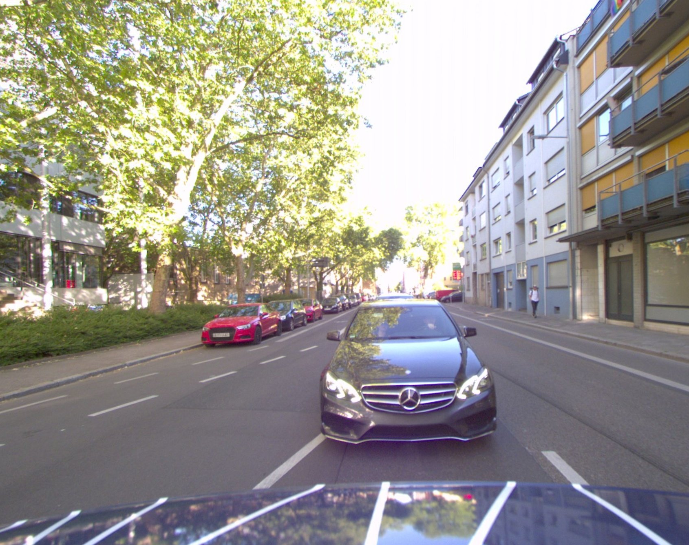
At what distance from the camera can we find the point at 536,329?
1540 cm

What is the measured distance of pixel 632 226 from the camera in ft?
35.1

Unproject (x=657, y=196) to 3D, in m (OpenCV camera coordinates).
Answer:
(8.56, -2.06, 9.27)

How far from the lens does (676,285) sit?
11.4 metres

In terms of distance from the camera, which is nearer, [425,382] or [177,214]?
[425,382]

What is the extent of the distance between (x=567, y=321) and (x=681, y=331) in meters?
6.36

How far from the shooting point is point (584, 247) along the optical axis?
1568 cm

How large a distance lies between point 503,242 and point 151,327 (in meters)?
24.0

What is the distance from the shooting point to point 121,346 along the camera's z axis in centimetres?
1273

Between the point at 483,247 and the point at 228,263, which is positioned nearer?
the point at 483,247

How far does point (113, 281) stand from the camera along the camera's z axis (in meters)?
40.0

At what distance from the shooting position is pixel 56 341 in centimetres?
1112

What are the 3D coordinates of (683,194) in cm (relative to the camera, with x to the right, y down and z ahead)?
(841, -192, 835)

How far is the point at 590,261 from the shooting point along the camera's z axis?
15.6 meters

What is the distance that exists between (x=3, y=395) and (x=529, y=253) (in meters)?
23.5

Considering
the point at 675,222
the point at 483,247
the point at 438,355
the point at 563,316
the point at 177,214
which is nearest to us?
the point at 438,355

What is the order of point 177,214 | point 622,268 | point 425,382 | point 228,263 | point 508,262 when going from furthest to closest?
point 228,263
point 508,262
point 177,214
point 622,268
point 425,382

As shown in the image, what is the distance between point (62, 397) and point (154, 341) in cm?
689

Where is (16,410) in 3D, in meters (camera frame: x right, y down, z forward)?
(-5.46, 2.36, 6.86)

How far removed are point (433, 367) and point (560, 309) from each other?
1772 centimetres

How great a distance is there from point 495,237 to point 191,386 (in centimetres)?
2808

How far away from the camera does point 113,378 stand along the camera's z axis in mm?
9163

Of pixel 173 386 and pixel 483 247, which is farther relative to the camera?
pixel 483 247
